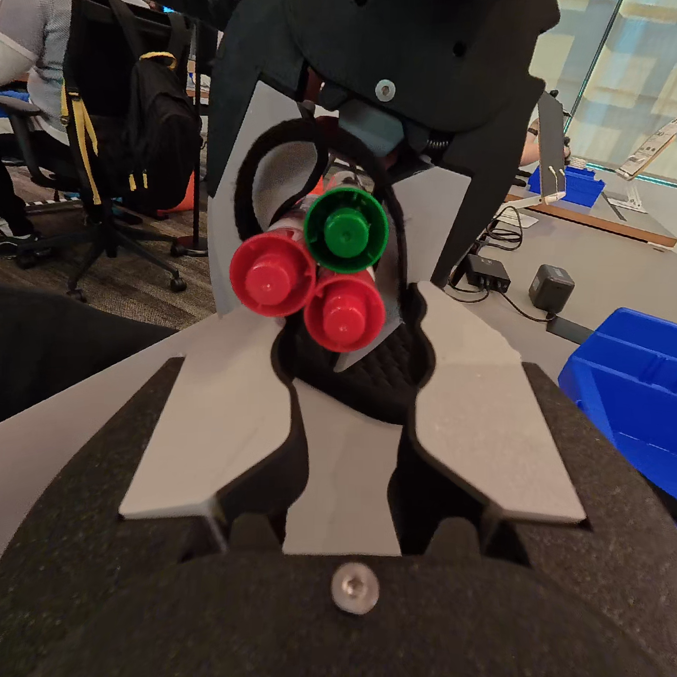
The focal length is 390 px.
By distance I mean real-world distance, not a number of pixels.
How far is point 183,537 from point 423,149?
0.403ft

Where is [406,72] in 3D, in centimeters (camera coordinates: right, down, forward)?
(2.0, -7.8, 11.0)

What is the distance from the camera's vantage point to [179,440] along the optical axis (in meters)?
0.074

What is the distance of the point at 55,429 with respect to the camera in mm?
239

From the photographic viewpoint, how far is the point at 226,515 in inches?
2.57

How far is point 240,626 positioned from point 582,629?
40mm

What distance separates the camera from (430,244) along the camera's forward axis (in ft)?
0.445

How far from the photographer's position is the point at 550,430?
0.075 metres

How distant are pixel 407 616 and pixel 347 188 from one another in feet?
0.262

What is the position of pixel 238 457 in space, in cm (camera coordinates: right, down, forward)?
(-1.7, 2.0, 7.1)

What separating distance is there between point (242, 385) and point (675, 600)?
77 millimetres

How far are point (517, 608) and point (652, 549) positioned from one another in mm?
26

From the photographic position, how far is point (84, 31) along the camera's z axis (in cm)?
110.5

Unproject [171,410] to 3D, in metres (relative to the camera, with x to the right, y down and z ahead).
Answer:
(-0.033, 0.014, 0.079)

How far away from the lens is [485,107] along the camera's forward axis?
0.367ft

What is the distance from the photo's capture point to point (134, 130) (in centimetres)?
125.0

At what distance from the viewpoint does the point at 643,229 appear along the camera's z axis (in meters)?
1.391
